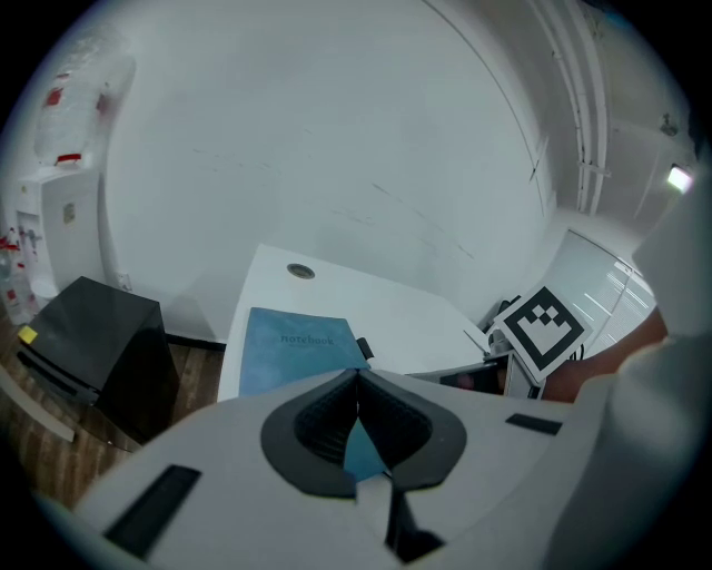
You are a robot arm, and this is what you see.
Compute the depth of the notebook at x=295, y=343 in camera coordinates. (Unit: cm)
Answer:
19.3
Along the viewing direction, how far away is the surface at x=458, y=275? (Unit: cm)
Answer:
116.3
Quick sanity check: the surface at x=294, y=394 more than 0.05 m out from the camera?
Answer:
Yes.
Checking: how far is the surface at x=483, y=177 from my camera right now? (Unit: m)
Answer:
0.786
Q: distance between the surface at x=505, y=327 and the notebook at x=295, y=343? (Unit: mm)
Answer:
218
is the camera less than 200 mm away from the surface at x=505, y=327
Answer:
Yes.
